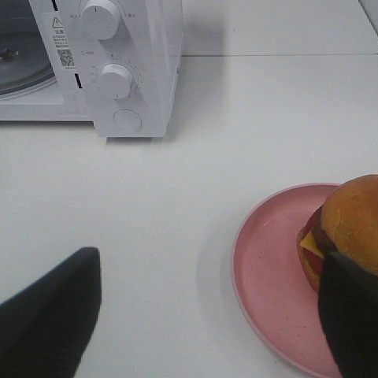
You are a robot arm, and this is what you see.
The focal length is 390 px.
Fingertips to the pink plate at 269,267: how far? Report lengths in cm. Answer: Looks like 27.9 cm.
